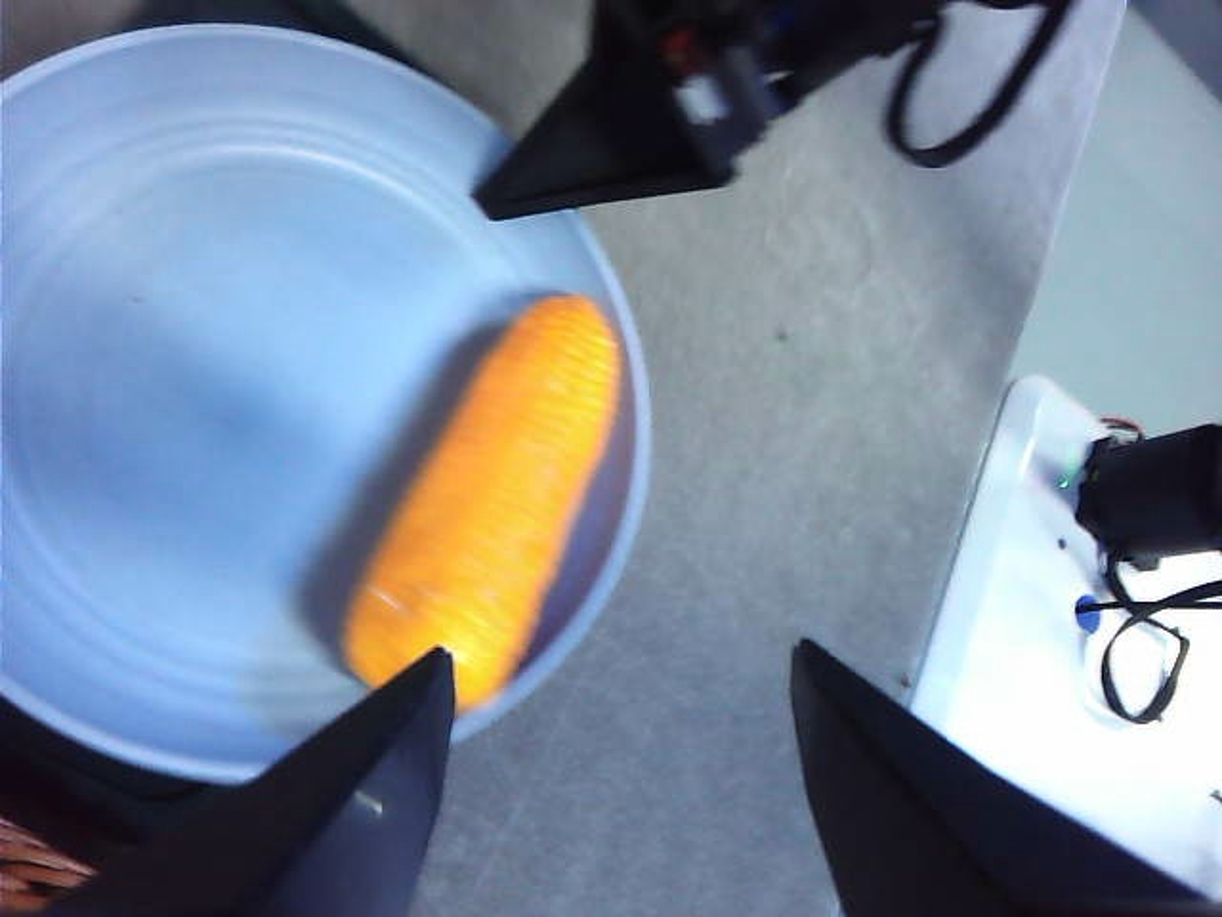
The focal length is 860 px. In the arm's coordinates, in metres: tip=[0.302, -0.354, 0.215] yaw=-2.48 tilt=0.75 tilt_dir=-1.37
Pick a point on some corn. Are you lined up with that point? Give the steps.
Corn: at (487, 499)
Going straight down, the gripper lands at: (408, 705)
Gap right in the picture ≈ 0.009 m
Gap up in the picture ≈ 0.057 m
Picture right, in the arm's axes = (cos(yaw), sin(yaw)) = (cos(-2.48), sin(-2.48)) = (-0.789, -0.614)
Picture up, in the arm's axes = (-sin(yaw), cos(yaw)) = (0.614, -0.789)
Move = gap right × picture right + gap up × picture up = 0.009 × (-0.789, -0.614) + 0.057 × (0.614, -0.789) = (0.028, -0.050) m
Target = tip + move = (0.302, -0.354) + (0.028, -0.050) = (0.330, -0.404) m
Length of the move = √(0.028² + (-0.050)²) = 0.057 m
Lined up (within 0.02 m)? 0.057 ≥ 0.02, so no
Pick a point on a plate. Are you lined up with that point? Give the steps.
Plate: at (193, 363)
Going straight down, the gripper lands at: (408, 705)
Gap right in the picture ≈ -0.075 m
Gap up in the picture ≈ 0.097 m
Picture right, in the arm's axes = (cos(yaw), sin(yaw)) = (cos(-2.48), sin(-2.48)) = (-0.789, -0.614)
Picture up, in the arm's axes = (-sin(yaw), cos(yaw)) = (0.614, -0.789)
Move = gap right × picture right + gap up × picture up = -0.075 × (-0.789, -0.614) + 0.097 × (0.614, -0.789) = (0.119, -0.030) m
Target = tip + move = (0.302, -0.354) + (0.119, -0.030) = (0.421, -0.384) m
Length of the move = √(0.119² + (-0.030)²) = 0.123 m
Lined up (within 0.02 m)? 0.123 ≥ 0.02, so no
